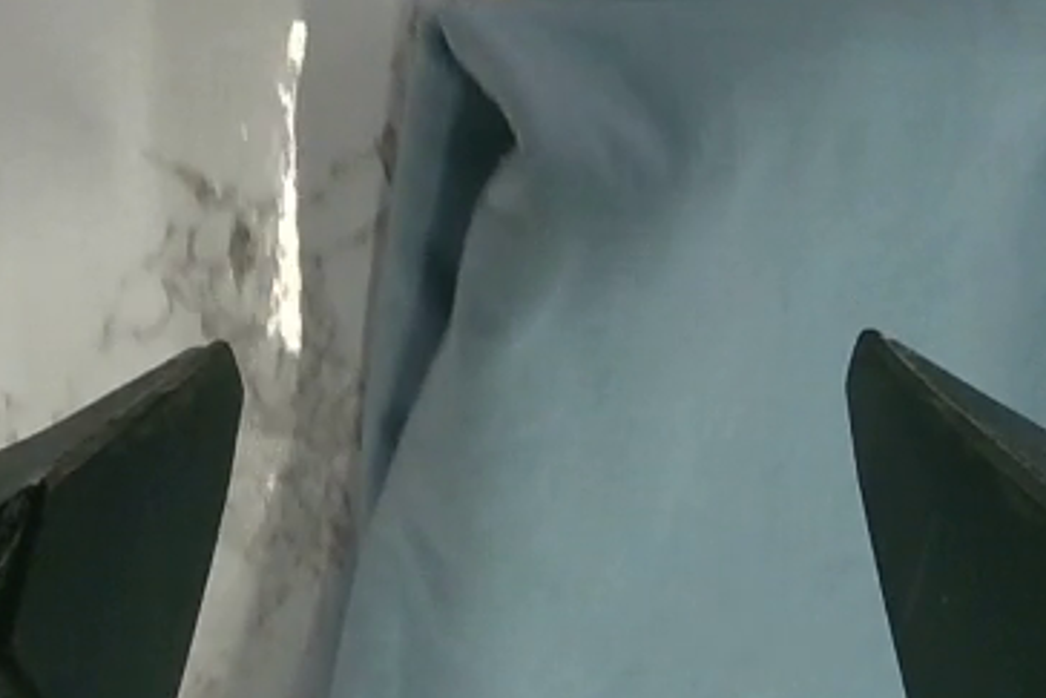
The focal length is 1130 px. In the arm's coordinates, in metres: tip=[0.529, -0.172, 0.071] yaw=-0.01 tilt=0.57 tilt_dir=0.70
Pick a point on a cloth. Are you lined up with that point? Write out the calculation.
Cloth: pixel (831, 96)
Spot straight below the gripper: (501, 308)
Offset right in the picture ≈ 0.059 m
Offset up in the picture ≈ 0.019 m
Picture right, in the arm's axes = (cos(yaw), sin(yaw)) = (cos(-0.01), sin(-0.01)) = (1.000, -0.010)
Picture up, in the arm's axes = (-sin(yaw), cos(yaw)) = (0.010, 1.000)
Move = offset right × picture right + offset up × picture up = 0.059 × (1.000, -0.010) + 0.019 × (0.010, 1.000) = (0.059, 0.018) m
New position = tip + move = (0.529, -0.172) + (0.059, 0.018) = (0.588, -0.154) m
Length of the move = √(0.059² + 0.018²) = 0.062 m
Lined up (within 0.02 m)? 0.062 ≥ 0.02, so no
